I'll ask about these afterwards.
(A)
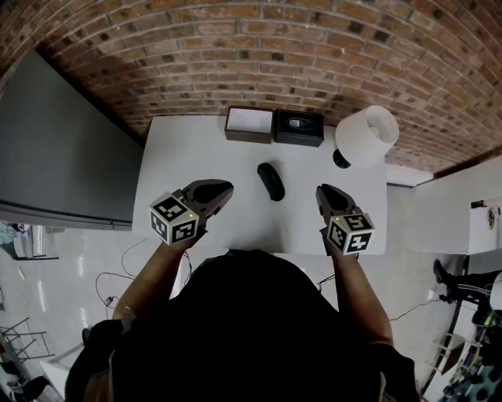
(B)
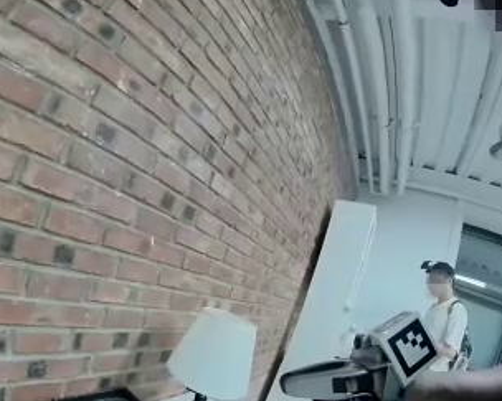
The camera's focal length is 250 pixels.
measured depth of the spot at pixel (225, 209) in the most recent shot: 786 mm.
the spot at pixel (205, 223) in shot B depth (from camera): 711 mm.
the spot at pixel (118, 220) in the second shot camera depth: 469 mm.
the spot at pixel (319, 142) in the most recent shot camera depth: 1498 mm.
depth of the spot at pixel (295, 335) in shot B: 1428 mm.
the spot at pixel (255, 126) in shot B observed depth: 888 mm.
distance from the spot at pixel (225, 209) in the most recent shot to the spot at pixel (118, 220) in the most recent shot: 370 mm.
